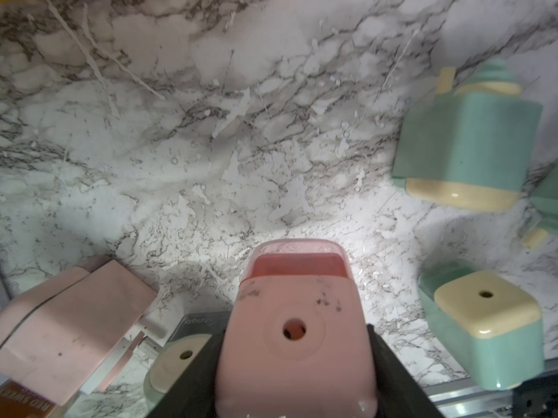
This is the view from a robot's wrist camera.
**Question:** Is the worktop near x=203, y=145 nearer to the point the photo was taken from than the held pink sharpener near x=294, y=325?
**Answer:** no

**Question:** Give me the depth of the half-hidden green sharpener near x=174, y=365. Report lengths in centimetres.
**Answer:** 16.2 centimetres.

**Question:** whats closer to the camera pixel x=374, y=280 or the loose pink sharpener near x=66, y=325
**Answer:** The loose pink sharpener near x=66, y=325, it seems.

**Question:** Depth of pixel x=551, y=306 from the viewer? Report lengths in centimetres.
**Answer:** Close to 23.7 centimetres.

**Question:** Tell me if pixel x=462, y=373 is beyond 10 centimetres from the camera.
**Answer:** yes

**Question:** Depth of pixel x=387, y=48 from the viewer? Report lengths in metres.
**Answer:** Roughly 0.184 metres from the viewpoint.

